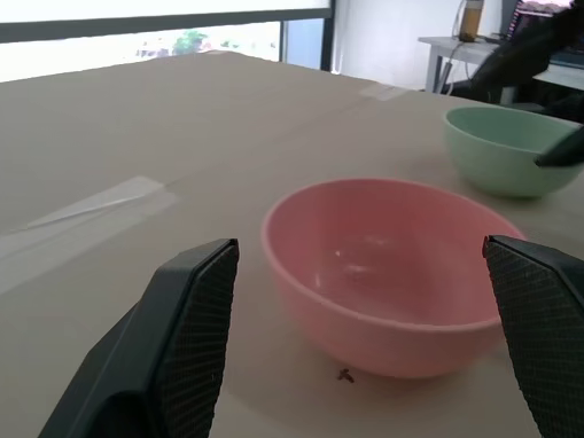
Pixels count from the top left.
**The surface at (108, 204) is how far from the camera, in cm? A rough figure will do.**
Depth: 37 cm.

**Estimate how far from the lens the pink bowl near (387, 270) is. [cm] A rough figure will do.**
The pink bowl near (387, 270) sits about 28 cm away.

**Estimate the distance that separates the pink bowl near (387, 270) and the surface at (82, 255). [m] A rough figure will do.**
It's about 0.20 m.

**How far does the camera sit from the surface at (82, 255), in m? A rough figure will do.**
0.31 m.

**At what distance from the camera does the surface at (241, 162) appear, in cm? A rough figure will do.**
Maybe 45 cm.

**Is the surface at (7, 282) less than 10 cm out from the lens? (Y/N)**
N

